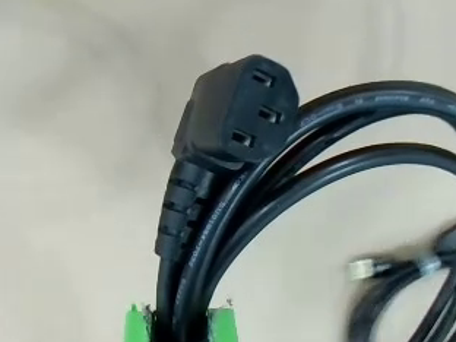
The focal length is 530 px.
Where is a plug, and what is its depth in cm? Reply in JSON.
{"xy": [240, 111], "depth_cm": 12.4}
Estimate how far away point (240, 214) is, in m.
0.138
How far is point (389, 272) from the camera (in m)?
0.365
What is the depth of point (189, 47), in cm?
32.9
